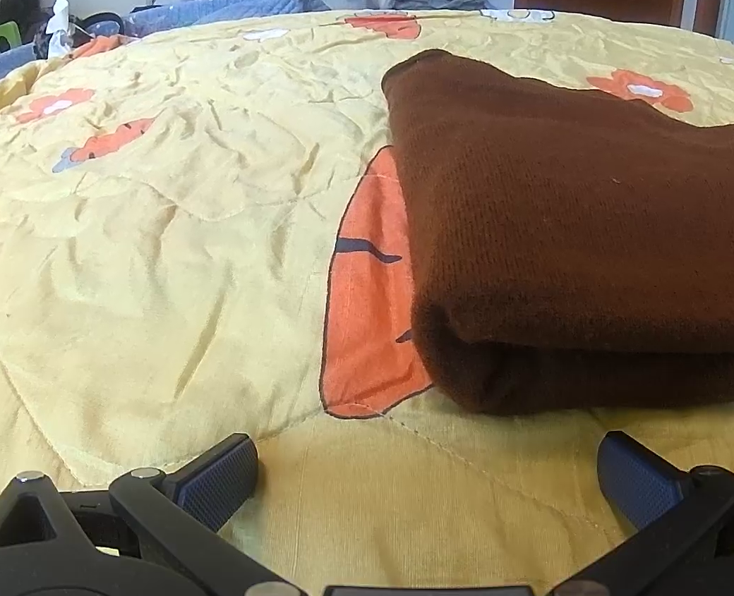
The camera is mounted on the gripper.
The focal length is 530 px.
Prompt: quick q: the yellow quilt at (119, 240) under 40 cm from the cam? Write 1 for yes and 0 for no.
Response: 1

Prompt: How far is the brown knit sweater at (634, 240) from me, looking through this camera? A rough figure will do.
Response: 16 cm

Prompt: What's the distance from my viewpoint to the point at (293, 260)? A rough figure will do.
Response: 21 cm

